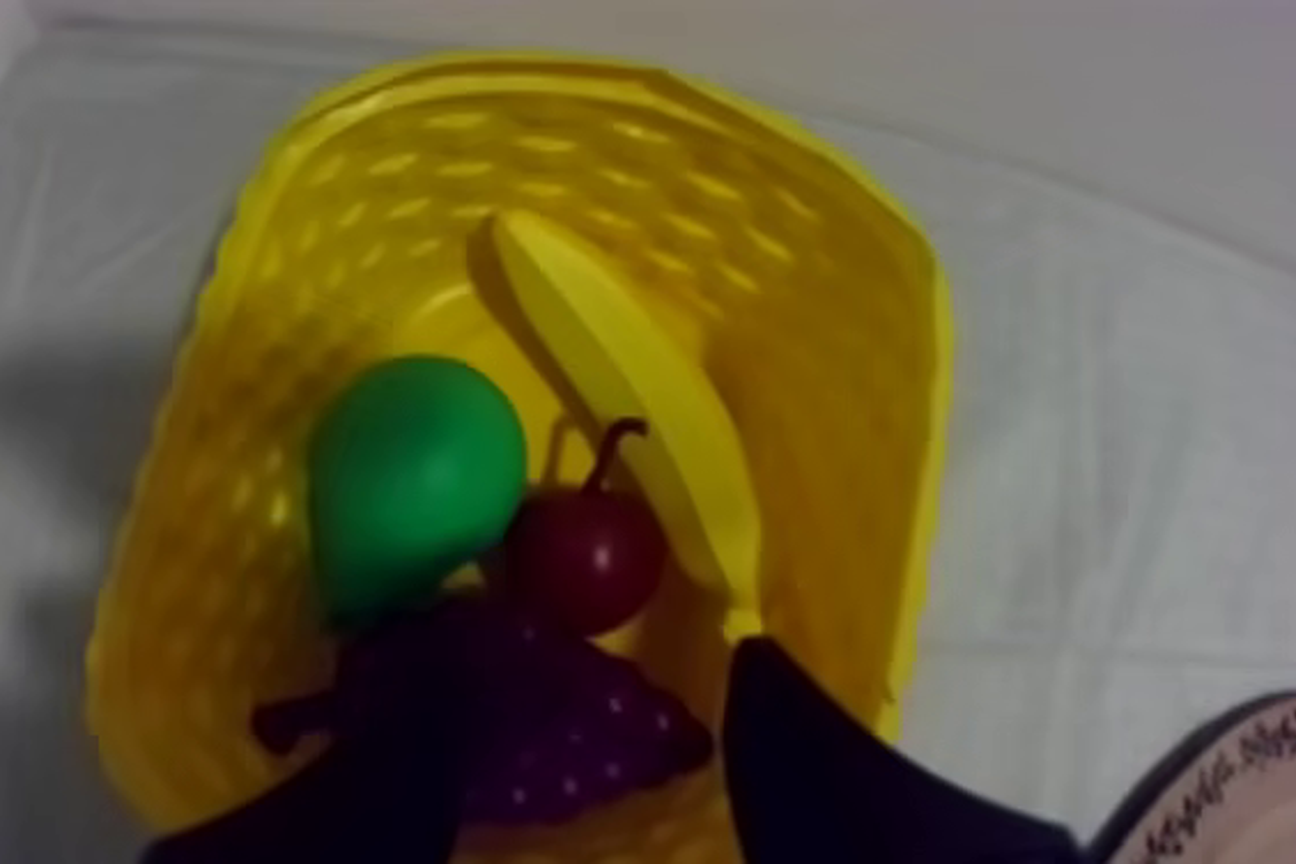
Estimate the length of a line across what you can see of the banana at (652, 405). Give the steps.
Real span: about 14.1 cm
Edge pixels: (533, 214), (757, 572)
Apparent span = sqrt((757 - 533)^2 + (572 - 214)^2) = 422 px
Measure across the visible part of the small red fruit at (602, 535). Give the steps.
Real span: about 4.4 cm
Edge pixels: (561, 489), (653, 592)
Apparent span = sqrt((653 - 561)^2 + (592 - 489)^2) = 138 px
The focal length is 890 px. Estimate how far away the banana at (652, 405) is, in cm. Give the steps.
Distance = focal length * real span / apparent span = 890 * 14.1 / 422 = 29.7 cm
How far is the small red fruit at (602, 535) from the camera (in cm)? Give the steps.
Distance = focal length * real span / apparent span = 890 * 4.4 / 138 = 28.4 cm
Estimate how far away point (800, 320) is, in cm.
28.2
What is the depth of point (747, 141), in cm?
26.1
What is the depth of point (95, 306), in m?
0.335
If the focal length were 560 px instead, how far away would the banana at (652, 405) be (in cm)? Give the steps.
Distance = focal length * real span / apparent span = 560 * 14.1 / 422 = 18.7 cm
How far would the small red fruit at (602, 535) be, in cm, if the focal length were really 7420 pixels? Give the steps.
Distance = focal length * real span / apparent span = 7420 * 4.4 / 138 = 236.6 cm
